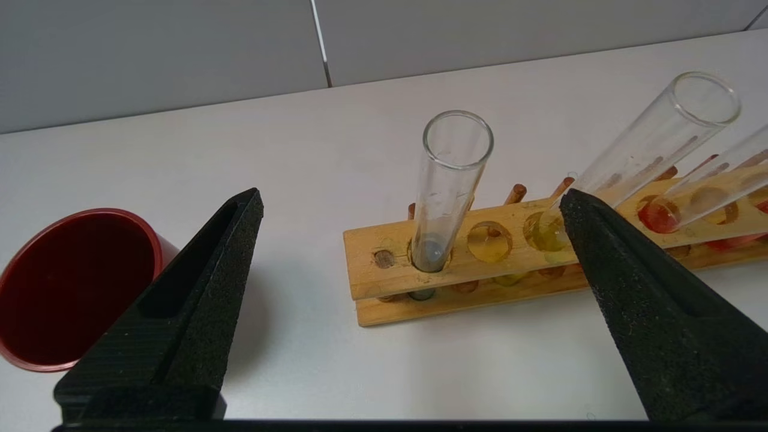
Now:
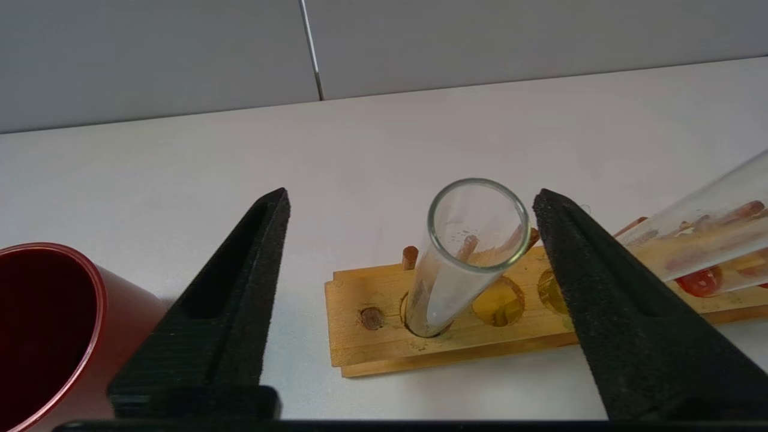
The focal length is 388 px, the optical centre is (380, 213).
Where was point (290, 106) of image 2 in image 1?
[301, 93]
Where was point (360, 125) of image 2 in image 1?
[366, 108]
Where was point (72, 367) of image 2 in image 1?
hidden
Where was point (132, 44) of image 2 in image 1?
[162, 41]
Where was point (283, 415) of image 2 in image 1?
[308, 359]
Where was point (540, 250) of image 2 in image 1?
[526, 200]
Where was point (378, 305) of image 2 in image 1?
[388, 248]
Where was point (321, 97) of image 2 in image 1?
[330, 84]
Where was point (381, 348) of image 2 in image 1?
[392, 282]
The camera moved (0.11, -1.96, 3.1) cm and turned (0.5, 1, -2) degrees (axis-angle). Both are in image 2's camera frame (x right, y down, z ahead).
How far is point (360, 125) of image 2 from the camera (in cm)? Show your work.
Match in image 1: (366, 108)
Lens distortion: small
With the camera's turn undone = (366, 108) rotated by (-0.5, -1, 2) degrees = (363, 111)
Shift in y = 111 − 125 = -14 px
Pixels from centre = 111 − 213 = -102 px
Depth = (focal length × move down − pixels from centre × move ahead) / shift = (388 × (-1.96) − (-102) × 3.1) / (-14) = (-760.48 − (-316.2)) / (-14) = -444.28 / (-14) = 31.7 cm
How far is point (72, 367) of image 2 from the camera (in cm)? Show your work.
Match in image 1: hidden, so can't triangulate
Depth by eye ≈ 22.9 cm
